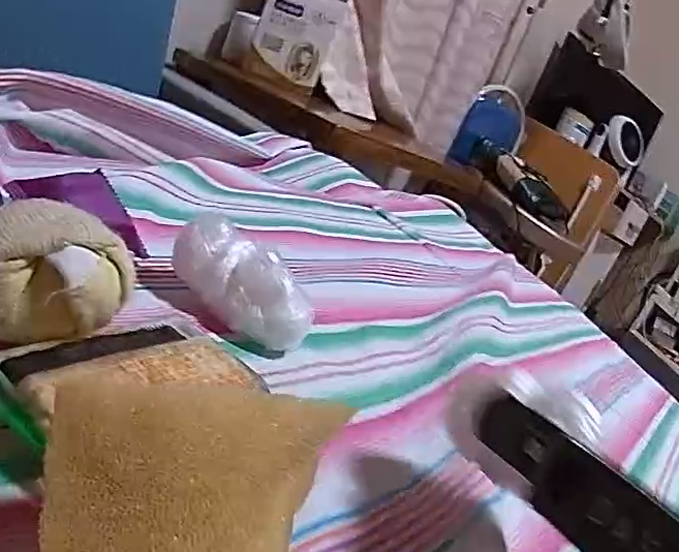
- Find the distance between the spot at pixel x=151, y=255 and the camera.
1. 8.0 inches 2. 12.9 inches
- 2. 12.9 inches
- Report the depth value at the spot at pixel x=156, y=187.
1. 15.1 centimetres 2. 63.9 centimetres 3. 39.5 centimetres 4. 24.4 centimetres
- 3. 39.5 centimetres
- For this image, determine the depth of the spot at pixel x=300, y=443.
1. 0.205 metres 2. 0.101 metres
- 2. 0.101 metres
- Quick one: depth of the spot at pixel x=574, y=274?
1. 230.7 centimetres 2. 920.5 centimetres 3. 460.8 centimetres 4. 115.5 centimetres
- 1. 230.7 centimetres
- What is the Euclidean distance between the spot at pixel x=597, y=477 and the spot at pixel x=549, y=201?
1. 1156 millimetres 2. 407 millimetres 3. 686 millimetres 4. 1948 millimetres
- 4. 1948 millimetres
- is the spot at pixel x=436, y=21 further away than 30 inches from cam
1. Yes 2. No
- 1. Yes
